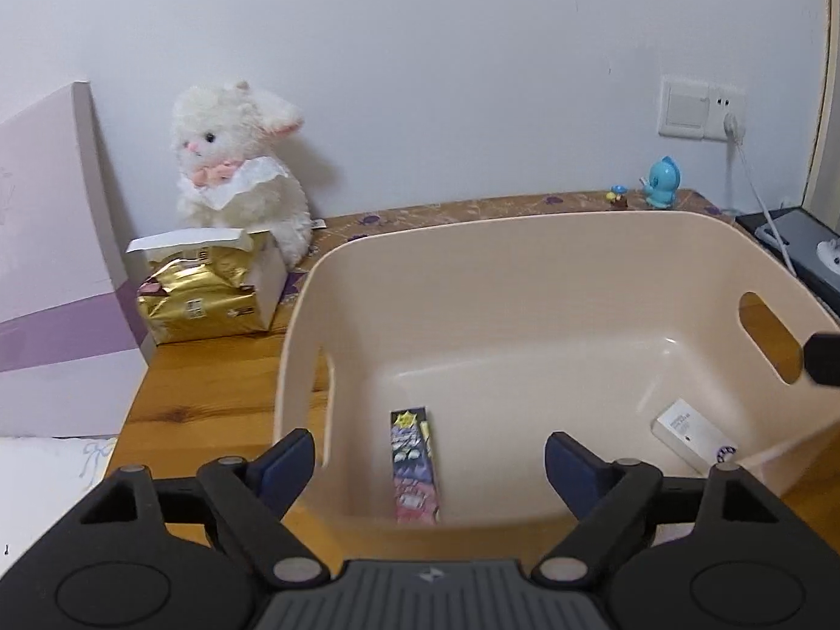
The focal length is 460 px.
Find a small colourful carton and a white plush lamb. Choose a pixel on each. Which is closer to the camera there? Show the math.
Small colourful carton: pixel (415, 493), depth ≈ 24.9 cm
White plush lamb: pixel (236, 183), depth ≈ 42.4 cm
Comparison: 24.9 < 42.4
Closer: small colourful carton
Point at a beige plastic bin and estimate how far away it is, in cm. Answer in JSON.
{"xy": [520, 328], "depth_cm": 34.5}
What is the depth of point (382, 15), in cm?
44.5
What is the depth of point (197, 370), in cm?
38.3
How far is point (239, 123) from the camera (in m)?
0.417
